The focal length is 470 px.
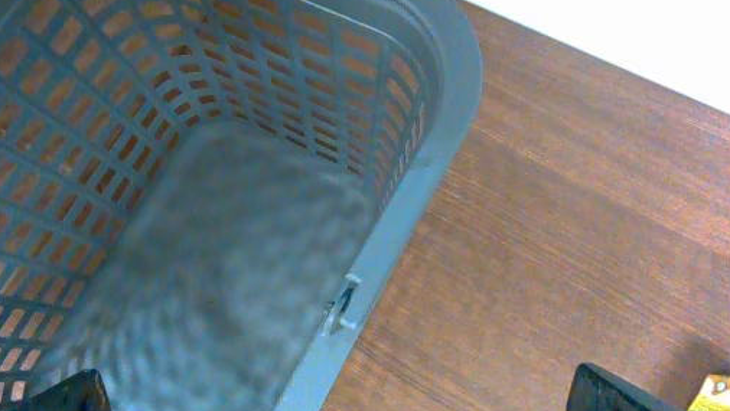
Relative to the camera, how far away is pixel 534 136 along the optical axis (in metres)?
0.53

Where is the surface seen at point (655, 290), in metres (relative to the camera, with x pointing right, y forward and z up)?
(0.289, 0.473, -0.085)

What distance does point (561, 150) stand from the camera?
52.3 centimetres

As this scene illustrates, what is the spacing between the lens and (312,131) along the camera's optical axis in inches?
17.37

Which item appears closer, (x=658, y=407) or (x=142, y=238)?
(x=658, y=407)

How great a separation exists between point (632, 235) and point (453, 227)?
0.18 m

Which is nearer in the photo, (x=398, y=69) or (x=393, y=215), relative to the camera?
(x=393, y=215)

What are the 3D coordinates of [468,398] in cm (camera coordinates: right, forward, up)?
(9.9, 44.8, -18.7)

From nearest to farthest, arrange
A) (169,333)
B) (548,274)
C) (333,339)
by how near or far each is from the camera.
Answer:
(333,339)
(169,333)
(548,274)

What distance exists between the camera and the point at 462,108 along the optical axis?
20.4 centimetres

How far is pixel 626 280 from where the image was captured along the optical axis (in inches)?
18.80

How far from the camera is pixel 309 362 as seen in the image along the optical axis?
0.530 feet

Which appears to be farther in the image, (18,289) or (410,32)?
(18,289)

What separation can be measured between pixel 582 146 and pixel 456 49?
0.36m

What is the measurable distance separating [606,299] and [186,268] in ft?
1.39

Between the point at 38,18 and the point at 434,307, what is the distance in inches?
15.84

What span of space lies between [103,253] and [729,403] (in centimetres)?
59.3

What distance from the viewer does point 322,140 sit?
1.473 ft

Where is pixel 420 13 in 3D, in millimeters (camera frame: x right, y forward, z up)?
(26, 223, 89)

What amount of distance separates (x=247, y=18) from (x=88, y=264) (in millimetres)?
293

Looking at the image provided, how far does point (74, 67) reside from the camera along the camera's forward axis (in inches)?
13.20

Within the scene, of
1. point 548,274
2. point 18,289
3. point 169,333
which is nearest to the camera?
point 18,289

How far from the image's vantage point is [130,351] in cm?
44.1
